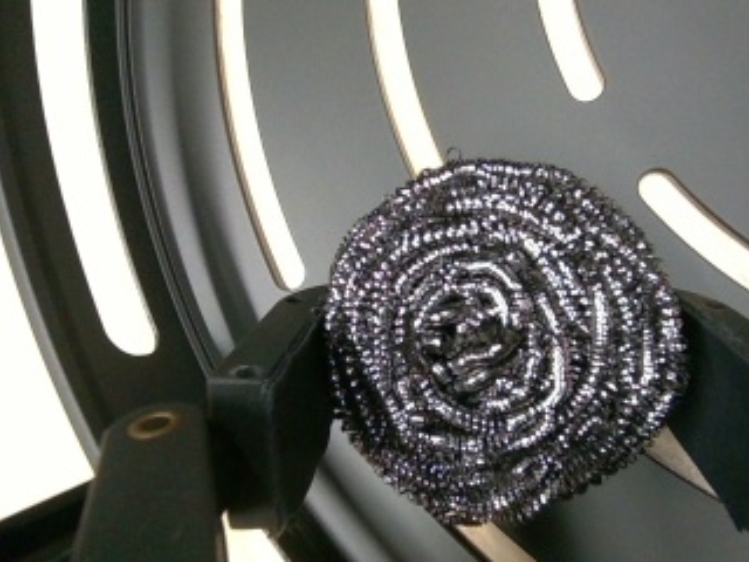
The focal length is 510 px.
### Please work out how wide the round steel-wool scourer is.
About 4.8 centimetres, judging by the image.

